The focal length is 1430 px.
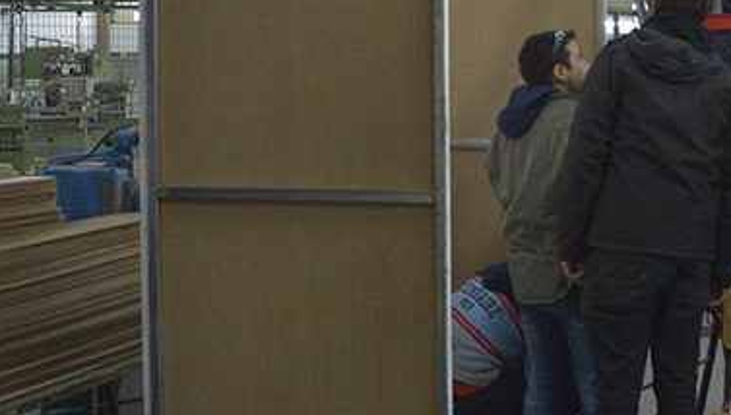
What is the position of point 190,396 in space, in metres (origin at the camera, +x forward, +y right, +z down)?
(3.60, -0.44, 0.47)

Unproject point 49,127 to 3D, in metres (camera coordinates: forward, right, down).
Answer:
(9.50, -2.10, -0.53)

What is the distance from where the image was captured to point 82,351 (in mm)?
5135

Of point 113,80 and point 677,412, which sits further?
point 113,80

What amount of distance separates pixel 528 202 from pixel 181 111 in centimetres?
151

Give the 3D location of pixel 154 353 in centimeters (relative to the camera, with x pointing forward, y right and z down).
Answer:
(360, -53, 37)

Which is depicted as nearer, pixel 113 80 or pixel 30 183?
pixel 30 183

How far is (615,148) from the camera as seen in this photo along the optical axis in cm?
424

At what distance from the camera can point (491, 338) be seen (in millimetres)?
5113

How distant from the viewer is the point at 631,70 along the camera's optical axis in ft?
13.9

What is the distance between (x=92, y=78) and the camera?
39.1 feet

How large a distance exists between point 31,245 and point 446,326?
204cm

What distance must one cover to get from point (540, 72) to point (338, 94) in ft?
4.95

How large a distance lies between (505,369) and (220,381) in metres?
1.81

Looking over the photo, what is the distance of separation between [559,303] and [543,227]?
25 centimetres

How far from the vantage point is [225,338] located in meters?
3.56

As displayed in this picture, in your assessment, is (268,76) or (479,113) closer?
(268,76)

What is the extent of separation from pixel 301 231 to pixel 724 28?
2.69 metres

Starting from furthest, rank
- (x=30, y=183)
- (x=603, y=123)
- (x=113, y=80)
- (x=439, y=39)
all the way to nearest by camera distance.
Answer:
(x=113, y=80) → (x=30, y=183) → (x=603, y=123) → (x=439, y=39)

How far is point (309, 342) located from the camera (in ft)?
11.4

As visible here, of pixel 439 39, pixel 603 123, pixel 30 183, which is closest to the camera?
pixel 439 39

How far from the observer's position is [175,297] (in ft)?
11.8

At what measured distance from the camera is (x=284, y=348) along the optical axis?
3510 mm
